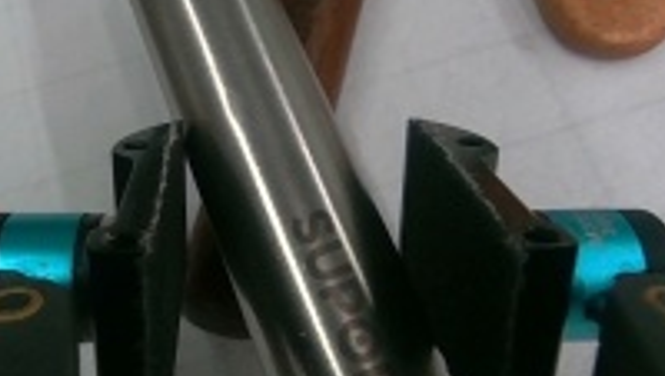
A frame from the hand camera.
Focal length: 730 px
how far away is the spot at 640,317 from the camera in this shot
Answer in cm.
Approximately 7.1 centimeters.
What's the depth to the spot at 161,68 (cm)?
Approximately 10.2 centimeters.
Is the spot at 580,8 farther from the camera than the spot at 317,154, or is it the other way around?
The spot at 580,8.
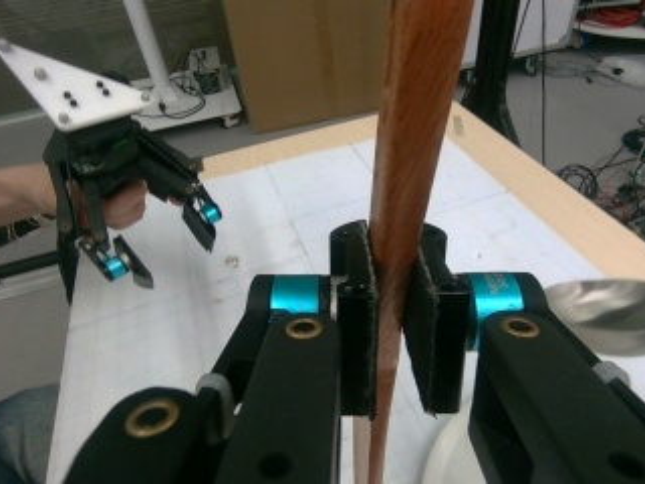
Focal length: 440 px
how far away is the spot at 627,232 from the camera in this shot
Answer in cm.
Approximately 46.9 centimeters.
What's the depth to the spot at 11,240 (cm)?
Approximately 161.9 centimeters.
Is the spot at 541,364 farther from the camera than the spot at 178,51, or is it the other way around?
The spot at 178,51.
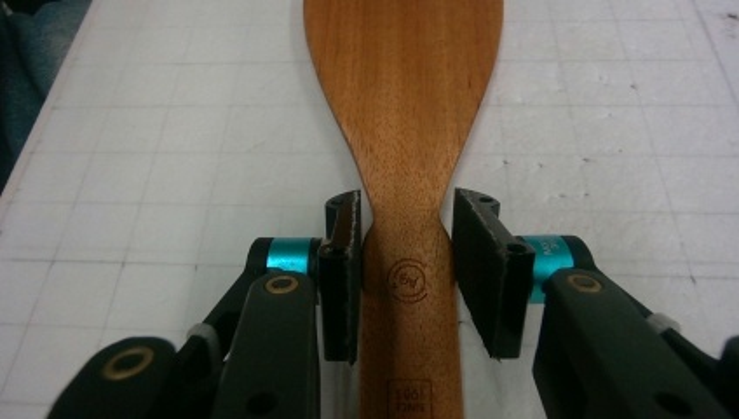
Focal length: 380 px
how far away is the spot at 394,68 from the camera in this shot
Answer in cm.
Approximately 12.3 centimeters.
What's the depth to the spot at 659,147 (cm)?
Approximately 12.1 centimeters.
Is the spot at 328,297 farther from the camera than the spot at 121,126, or is it the other way around?
The spot at 121,126.
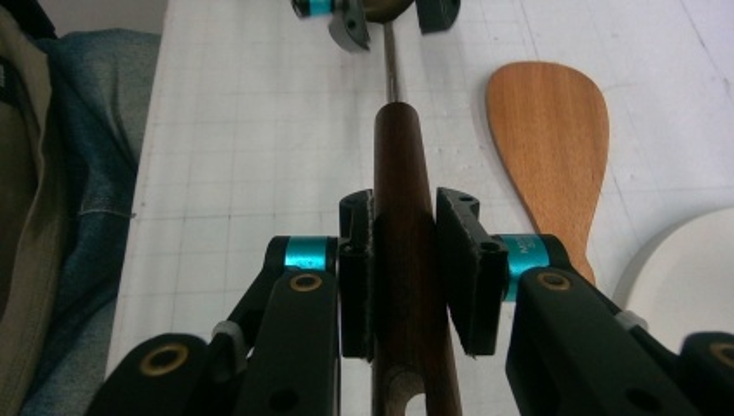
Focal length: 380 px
how far away is the spot at 18,108 from the camera in this shot
Answer in cm.
Approximately 25.4 centimeters.
What's the depth to the spot at 688,390 (cm)?
Approximately 5.2 centimeters.
Is the spot at 360,247 farther from the camera than the spot at 35,118, or is it the other way around?
The spot at 35,118.
